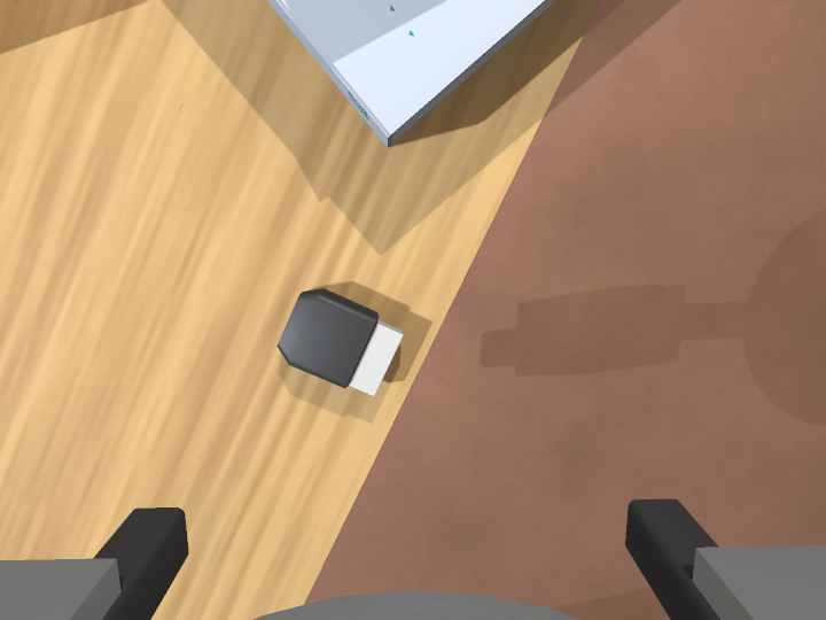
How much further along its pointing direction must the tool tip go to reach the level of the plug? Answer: 0.076 m.
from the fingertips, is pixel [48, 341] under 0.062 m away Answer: No.
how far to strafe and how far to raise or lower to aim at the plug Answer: 0.022 m left, 0.018 m up.
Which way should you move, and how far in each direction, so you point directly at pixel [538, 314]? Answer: 0.047 m right, 0.024 m up.
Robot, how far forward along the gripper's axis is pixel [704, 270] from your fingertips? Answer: 0.094 m.
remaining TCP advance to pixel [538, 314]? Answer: 0.092 m.
